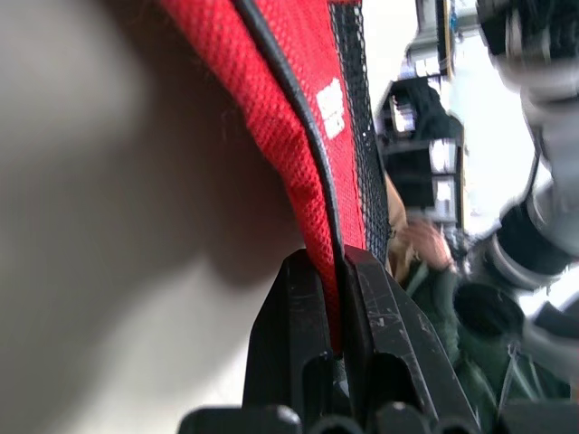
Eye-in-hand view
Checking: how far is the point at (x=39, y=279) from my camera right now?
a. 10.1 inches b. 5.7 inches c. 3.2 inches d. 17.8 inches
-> c
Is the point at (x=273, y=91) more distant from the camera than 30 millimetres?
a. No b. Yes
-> b
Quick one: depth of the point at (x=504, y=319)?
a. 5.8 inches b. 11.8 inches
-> b
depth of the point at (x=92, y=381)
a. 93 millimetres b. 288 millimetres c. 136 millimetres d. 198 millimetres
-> a
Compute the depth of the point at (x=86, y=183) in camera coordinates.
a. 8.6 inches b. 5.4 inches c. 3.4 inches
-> c
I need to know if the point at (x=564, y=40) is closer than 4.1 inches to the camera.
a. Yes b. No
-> b
